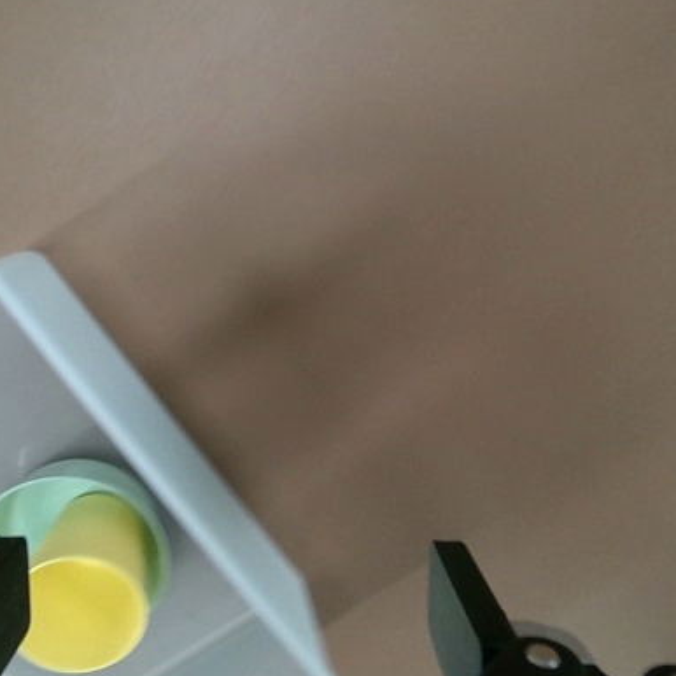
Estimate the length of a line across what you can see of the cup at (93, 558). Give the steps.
Real span ≈ 9.5 cm
Edges: (79, 670), (102, 493)
Span in the image = √((102 − 79)² + (670 − 493)²) = 178 px
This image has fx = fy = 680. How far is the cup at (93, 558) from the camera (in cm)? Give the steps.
Distance from the camera = focal length × real span / span in the image = 680 × 9.5 / 178 = 36.3 cm
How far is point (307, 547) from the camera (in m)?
0.475
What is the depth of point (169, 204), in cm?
40.5
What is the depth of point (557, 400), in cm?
45.4
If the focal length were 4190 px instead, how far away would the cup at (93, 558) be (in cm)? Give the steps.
Distance from the camera = focal length × real span / span in the image = 4190 × 9.5 / 178 = 223.6 cm
